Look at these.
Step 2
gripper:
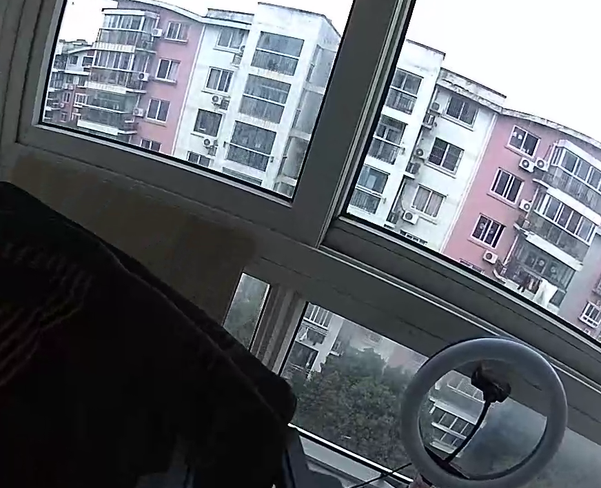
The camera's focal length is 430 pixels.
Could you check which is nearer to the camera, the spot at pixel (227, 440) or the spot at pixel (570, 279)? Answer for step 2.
spot at pixel (227, 440)

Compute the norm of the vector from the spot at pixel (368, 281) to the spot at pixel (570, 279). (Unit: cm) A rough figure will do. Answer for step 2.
35

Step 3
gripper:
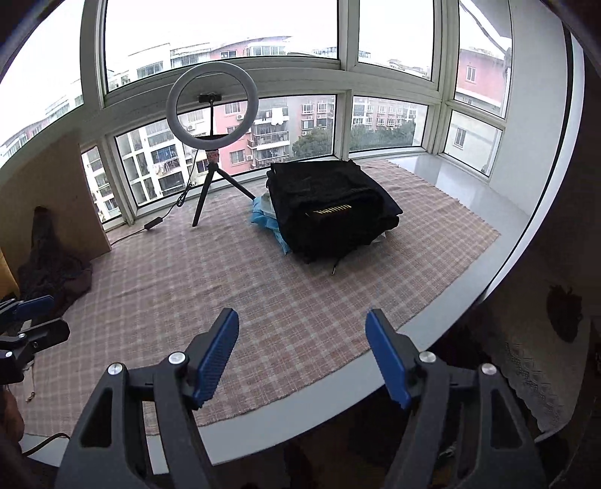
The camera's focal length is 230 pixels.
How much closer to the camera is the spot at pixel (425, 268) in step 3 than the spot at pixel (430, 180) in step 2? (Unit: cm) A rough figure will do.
12

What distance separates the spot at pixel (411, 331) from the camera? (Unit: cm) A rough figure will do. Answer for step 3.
38

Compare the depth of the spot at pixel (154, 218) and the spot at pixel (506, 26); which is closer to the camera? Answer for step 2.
spot at pixel (506, 26)

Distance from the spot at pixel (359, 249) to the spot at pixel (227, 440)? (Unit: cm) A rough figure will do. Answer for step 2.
55

